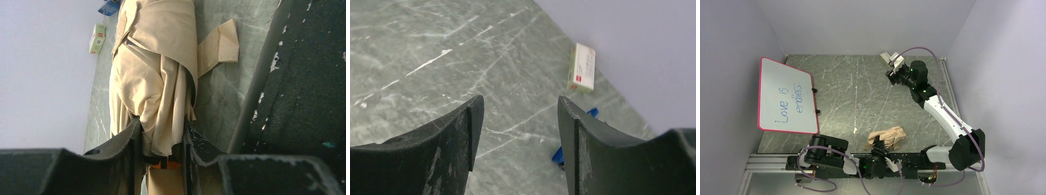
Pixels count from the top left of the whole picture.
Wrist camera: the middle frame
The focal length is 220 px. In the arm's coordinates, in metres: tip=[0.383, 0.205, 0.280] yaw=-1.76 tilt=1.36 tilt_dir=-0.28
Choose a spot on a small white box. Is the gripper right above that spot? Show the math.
Small white box: at (583, 67)
Spot straight below the gripper: (464, 151)
Offset right in the picture ≈ 0.240 m
Offset up in the picture ≈ 0.194 m
Picture right, in the arm's axes = (cos(yaw), sin(yaw)) = (cos(-1.76), sin(-1.76)) = (-0.188, -0.982)
Picture up, in the arm's axes = (-sin(yaw), cos(yaw)) = (0.982, -0.188)
Move = offset right × picture right + offset up × picture up = 0.240 × (-0.188, -0.982) + 0.194 × (0.982, -0.188) = (0.145, -0.272) m
Goal = tip + move = (0.383, 0.205) + (0.145, -0.272) = (0.528, -0.067) m
Length of the move = √(0.145² + (-0.272)²) = 0.308 m
Lined up (within 0.02 m)? 0.308 ≥ 0.02, so no
